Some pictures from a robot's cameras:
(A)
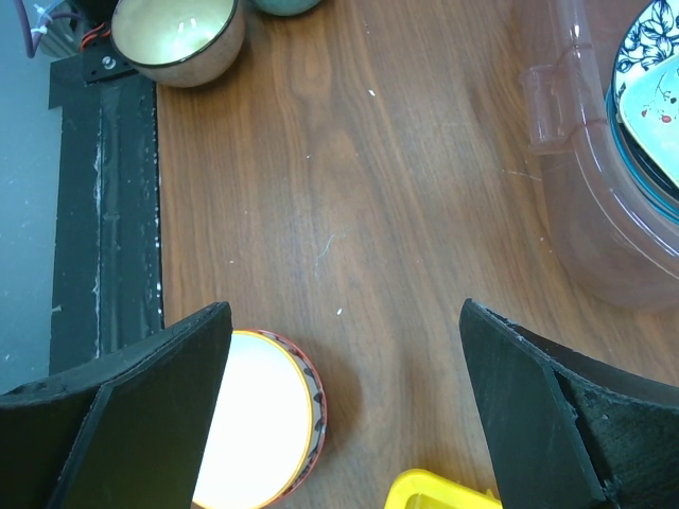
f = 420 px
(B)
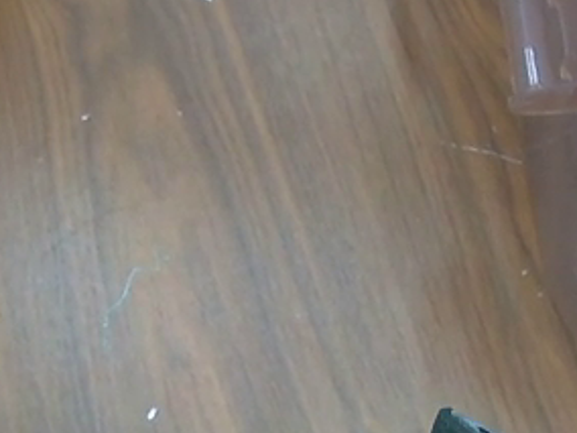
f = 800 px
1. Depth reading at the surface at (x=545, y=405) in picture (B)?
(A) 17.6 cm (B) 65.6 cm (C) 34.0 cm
C
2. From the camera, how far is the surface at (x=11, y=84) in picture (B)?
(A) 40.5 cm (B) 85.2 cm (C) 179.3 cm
A
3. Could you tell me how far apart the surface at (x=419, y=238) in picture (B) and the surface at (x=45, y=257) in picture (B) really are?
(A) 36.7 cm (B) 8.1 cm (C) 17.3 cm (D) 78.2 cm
C
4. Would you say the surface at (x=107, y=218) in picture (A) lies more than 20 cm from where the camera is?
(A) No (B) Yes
B
